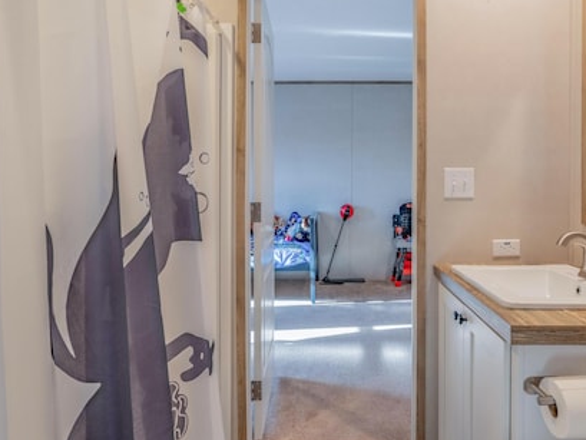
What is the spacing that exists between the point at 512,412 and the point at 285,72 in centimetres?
472

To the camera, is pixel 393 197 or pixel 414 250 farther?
pixel 393 197

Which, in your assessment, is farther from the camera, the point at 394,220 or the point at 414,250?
the point at 394,220

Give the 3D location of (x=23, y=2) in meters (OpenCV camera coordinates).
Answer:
(-0.37, -0.30, 0.66)

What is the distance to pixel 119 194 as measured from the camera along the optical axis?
0.85m

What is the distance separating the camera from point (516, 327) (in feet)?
3.19

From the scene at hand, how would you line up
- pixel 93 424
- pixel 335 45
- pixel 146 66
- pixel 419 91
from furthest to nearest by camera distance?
pixel 335 45, pixel 419 91, pixel 146 66, pixel 93 424

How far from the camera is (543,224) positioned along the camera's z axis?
1.78 meters

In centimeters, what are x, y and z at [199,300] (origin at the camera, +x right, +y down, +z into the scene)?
(-24, 21, 121)

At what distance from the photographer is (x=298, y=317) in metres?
4.16

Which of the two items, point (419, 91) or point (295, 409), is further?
point (295, 409)

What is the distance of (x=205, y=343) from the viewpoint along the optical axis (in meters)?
1.22

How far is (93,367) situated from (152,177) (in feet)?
1.55

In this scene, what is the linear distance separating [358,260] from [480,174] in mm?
3754

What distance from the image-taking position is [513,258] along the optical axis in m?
1.79

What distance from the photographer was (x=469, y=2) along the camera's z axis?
177cm

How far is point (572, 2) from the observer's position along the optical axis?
1721 mm

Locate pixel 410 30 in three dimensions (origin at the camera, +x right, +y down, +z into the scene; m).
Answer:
(1.00, -1.60, 3.55)

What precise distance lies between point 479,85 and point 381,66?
10.5 feet

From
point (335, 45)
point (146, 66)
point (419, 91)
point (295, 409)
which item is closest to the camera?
point (146, 66)

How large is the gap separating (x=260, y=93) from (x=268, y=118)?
28 centimetres

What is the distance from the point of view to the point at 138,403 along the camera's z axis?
3.08 feet

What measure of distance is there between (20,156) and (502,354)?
42.9 inches
